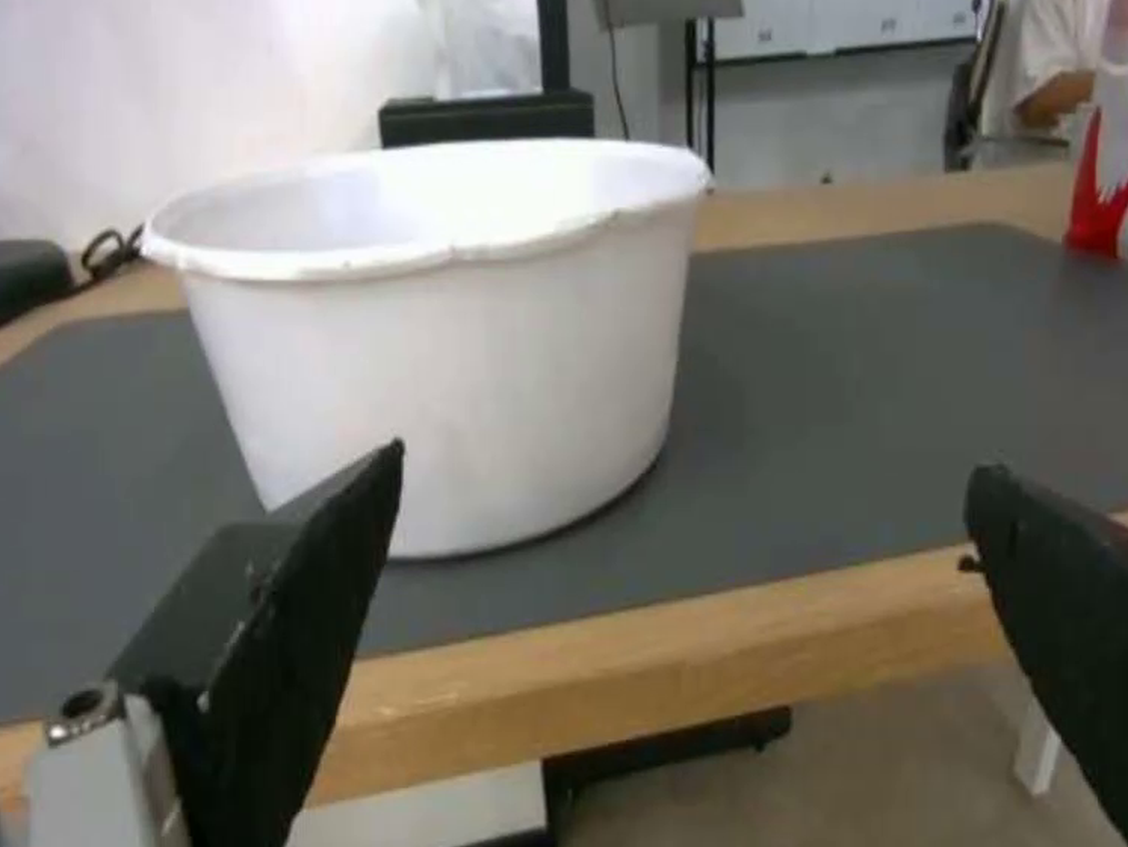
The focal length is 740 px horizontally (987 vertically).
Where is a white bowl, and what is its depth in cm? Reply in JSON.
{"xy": [472, 301], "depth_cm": 23.7}
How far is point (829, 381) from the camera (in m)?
0.413
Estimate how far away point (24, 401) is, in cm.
42.0
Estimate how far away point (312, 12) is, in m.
0.730
